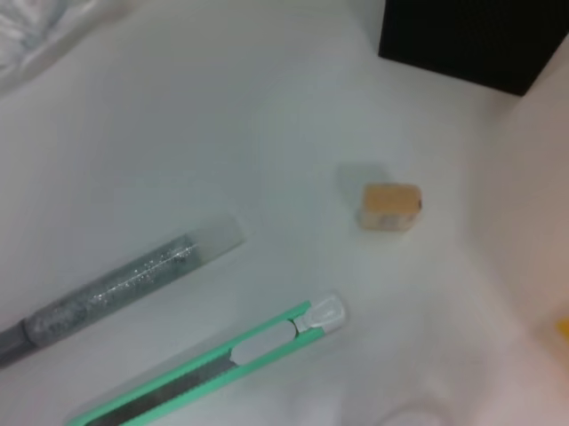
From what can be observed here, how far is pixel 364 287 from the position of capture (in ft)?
0.784

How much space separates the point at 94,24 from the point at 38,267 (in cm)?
13.0

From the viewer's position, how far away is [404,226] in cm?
23.4

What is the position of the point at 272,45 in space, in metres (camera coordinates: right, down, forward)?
(-0.009, -0.086, 0.274)

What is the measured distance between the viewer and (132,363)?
0.779ft

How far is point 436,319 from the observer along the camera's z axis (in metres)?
0.233

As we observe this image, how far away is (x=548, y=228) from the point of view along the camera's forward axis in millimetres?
240

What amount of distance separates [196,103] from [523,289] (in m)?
0.175

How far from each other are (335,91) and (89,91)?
12.4 centimetres

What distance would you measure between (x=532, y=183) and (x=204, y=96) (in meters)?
0.160

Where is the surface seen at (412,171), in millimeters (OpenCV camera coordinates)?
(57, -20, 252)

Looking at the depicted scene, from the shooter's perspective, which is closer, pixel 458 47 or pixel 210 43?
pixel 458 47

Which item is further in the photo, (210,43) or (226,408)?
(210,43)

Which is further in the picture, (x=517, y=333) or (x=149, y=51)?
(x=149, y=51)

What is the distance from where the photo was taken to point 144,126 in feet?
0.877

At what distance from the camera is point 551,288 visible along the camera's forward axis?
0.765 feet

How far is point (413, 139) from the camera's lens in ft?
0.839

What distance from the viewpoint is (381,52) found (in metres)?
0.259

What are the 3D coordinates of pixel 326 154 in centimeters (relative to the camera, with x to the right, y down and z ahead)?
(1.7, -2.8, 25.7)

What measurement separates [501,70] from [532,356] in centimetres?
12.4

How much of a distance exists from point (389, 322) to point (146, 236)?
11.8 centimetres
